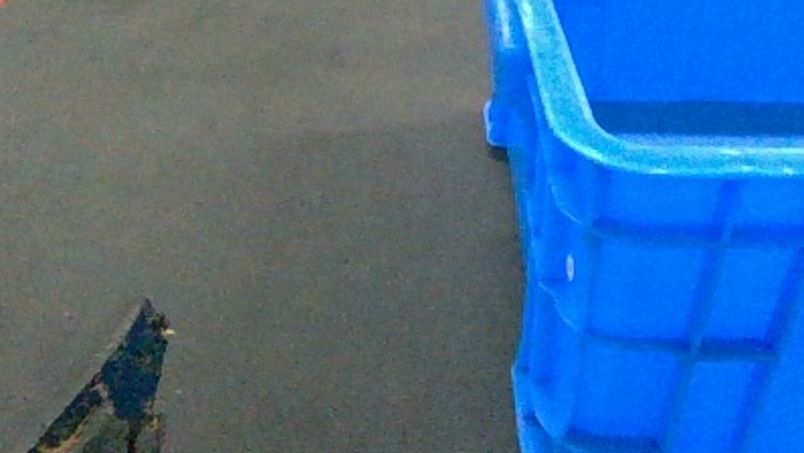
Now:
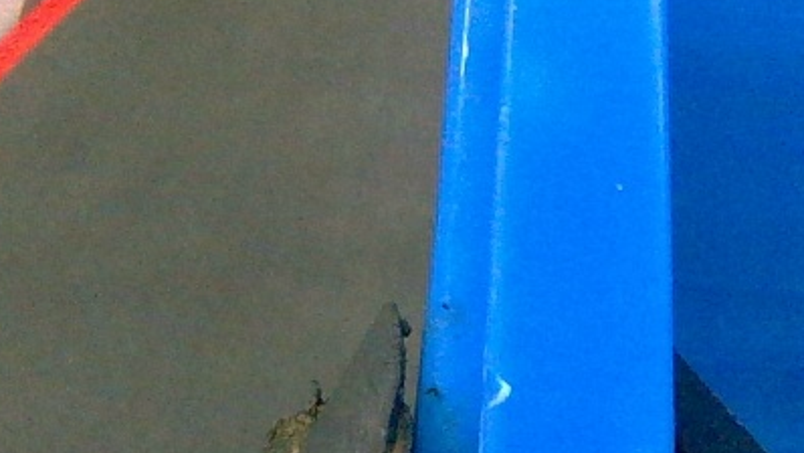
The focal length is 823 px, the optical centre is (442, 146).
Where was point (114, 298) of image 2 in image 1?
[180, 77]
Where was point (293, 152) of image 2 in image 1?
[312, 3]
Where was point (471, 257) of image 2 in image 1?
moved
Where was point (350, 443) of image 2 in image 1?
on the gripper
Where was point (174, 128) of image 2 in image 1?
out of view
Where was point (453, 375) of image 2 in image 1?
moved
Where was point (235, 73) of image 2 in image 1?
out of view
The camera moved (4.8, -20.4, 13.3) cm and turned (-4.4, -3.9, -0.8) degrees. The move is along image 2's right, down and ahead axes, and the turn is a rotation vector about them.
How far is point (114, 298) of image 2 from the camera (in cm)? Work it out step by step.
Match in image 1: (180, 77)
Lens distortion: small
Without the rotation = (180, 77) rotated by (4.4, 3.9, 0.8) degrees = (240, 11)
Shift in y = 11 − 298 = -287 px
Pixels from centre = 11 − 146 = -135 px
Depth = (focal length × move down − pixels from centre × move ahead) ÷ shift = (823 × (-20.4) − (-135) × 13.3) ÷ (-287) = (-16789.2 − (-1795.5)) ÷ (-287) = -14993.7 ÷ (-287) = 52.2 cm
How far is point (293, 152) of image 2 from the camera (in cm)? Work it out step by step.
Match in image 1: (312, 3)
Lens distortion: small
Without the rotation = (312, 3) rotated by (4.4, 3.9, 0.8) degrees = (370, -63)
Shift in y = -63 − 152 = -215 px
Pixels from centre = -63 − 146 = -209 px
Depth = (focal length × move down − pixels from centre × move ahead) ÷ shift = (823 × (-20.4) − (-209) × 13.3) ÷ (-215) = (-16789.2 − (-2779.7)) ÷ (-215) = -14009.5 ÷ (-215) = 65.2 cm
